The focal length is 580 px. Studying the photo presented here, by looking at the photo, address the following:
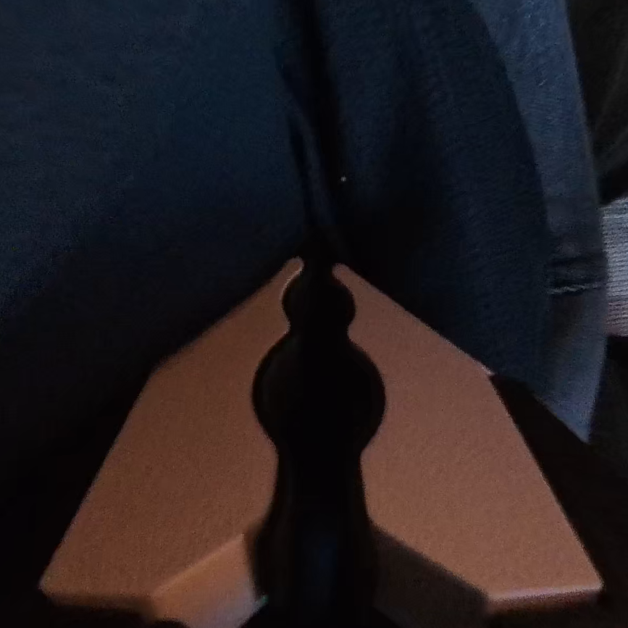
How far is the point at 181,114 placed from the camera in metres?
0.09

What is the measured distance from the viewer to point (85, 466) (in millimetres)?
80

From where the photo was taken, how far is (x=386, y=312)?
0.365ft

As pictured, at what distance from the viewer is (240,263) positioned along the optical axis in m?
0.11

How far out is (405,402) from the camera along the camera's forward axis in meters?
0.09

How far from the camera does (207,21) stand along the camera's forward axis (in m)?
0.09

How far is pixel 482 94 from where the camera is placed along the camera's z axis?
120 mm

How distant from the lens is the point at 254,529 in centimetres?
7.0

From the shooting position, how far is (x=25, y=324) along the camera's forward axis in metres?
0.08
